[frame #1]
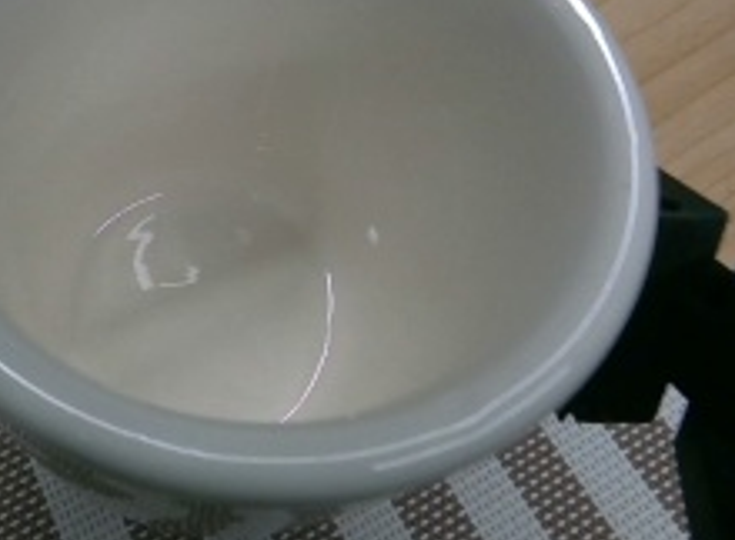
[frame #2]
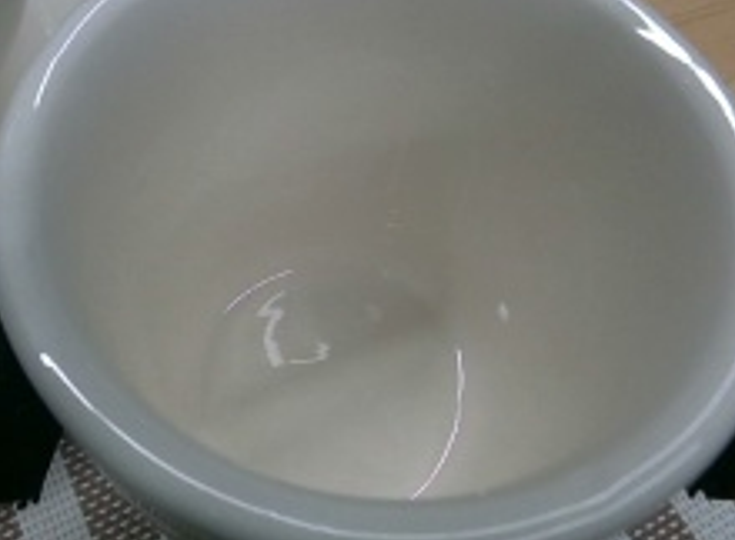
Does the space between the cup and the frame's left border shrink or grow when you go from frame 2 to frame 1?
Shrink
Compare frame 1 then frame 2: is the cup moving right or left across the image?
Right
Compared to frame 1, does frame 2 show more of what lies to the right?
No
